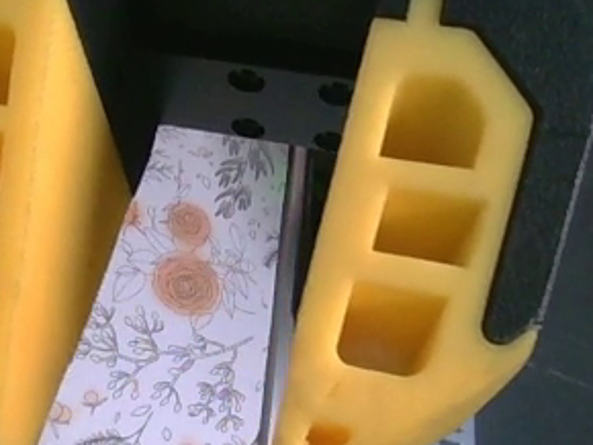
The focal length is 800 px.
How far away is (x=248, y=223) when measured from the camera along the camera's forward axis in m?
0.48

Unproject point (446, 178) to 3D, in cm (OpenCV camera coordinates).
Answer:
(1.6, -0.5, 9.3)

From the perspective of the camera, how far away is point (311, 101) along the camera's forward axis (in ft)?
0.48

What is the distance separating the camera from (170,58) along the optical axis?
0.461ft

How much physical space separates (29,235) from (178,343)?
32.4cm

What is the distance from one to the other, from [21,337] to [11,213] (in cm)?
1.6

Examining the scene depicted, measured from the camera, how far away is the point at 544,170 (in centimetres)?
9.3

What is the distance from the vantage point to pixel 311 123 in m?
0.15

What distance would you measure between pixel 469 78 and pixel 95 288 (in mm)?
69

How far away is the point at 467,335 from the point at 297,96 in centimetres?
6.6

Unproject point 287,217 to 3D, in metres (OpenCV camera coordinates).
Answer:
(-0.007, -0.002, 0.497)

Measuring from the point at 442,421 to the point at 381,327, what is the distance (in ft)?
0.04

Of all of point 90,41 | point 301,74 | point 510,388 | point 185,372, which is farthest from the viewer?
point 510,388

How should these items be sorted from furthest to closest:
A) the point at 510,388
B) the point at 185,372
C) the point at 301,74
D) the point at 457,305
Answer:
the point at 510,388 > the point at 185,372 > the point at 301,74 > the point at 457,305

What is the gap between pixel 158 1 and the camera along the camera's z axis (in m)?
0.13

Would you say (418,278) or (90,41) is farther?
(90,41)

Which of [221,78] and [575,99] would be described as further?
[221,78]

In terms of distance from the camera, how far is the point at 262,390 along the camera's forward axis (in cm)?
42.2

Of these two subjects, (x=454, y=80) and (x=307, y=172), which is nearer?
(x=454, y=80)

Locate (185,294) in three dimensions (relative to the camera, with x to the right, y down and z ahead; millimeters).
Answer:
(-61, 40, 433)

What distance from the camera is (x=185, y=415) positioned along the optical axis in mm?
392

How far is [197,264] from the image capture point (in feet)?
1.47

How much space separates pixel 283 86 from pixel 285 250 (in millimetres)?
342
